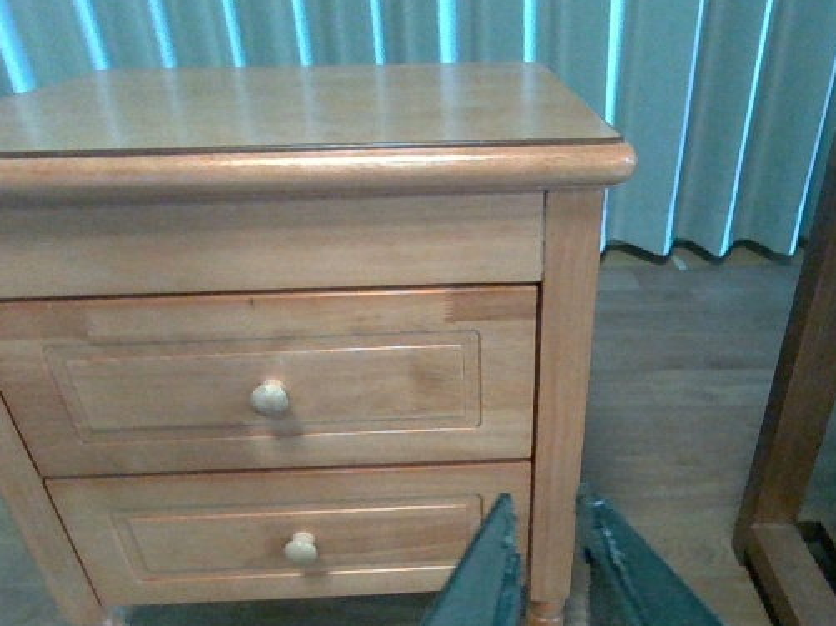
range to the drawer at (x=310, y=378) ... 18 inches
longest side of the drawer at (x=310, y=378) ... 15 inches
